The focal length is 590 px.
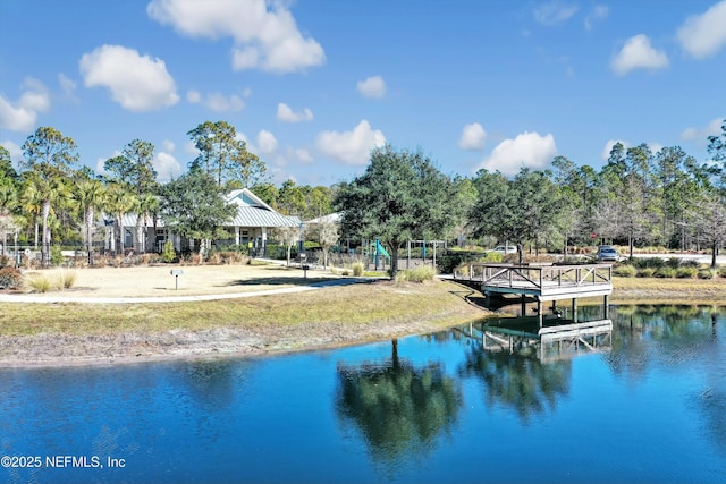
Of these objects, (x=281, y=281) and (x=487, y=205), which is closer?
(x=281, y=281)

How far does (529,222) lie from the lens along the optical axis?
4225 cm

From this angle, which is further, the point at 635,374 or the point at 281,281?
the point at 281,281

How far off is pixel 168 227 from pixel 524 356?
41.7m

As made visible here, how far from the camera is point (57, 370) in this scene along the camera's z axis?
18078 millimetres

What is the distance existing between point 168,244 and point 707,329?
4164 cm

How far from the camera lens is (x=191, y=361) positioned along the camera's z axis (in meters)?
19.7

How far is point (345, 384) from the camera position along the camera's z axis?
58.4ft

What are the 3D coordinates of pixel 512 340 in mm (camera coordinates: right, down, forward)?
(6302, 4169, 24859)

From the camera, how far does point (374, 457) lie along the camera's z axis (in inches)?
494

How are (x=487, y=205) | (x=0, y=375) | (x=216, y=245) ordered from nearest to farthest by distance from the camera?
(x=0, y=375) < (x=487, y=205) < (x=216, y=245)

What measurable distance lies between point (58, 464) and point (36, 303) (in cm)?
1366

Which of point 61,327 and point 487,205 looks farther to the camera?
point 487,205

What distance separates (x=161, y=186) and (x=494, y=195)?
29.8 m

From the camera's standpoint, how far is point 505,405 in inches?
640

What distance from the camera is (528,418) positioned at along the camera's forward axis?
15117 mm

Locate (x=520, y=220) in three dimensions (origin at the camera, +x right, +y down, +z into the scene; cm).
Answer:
(1125, -154, 4212)

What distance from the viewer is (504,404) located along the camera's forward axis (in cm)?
1634

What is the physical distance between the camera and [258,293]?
96.7 ft

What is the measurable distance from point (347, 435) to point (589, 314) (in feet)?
72.7

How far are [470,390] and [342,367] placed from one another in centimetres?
441

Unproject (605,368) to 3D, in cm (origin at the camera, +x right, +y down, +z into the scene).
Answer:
(833, 437, 2025)

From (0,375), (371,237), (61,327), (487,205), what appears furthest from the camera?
(487,205)
